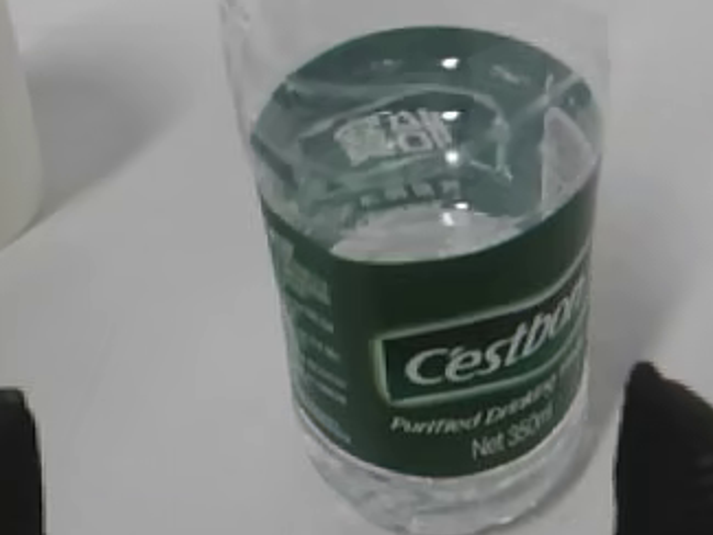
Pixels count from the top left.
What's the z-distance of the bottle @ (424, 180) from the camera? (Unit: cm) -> Its depth is about 15 centimetres.
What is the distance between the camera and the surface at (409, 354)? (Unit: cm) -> Close to 16 centimetres.
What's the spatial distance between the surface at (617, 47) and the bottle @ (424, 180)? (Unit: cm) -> 19 centimetres or so.
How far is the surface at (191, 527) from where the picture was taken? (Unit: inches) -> Depth: 8 inches.
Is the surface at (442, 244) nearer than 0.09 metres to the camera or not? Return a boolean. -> false
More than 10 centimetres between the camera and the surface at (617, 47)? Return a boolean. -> true
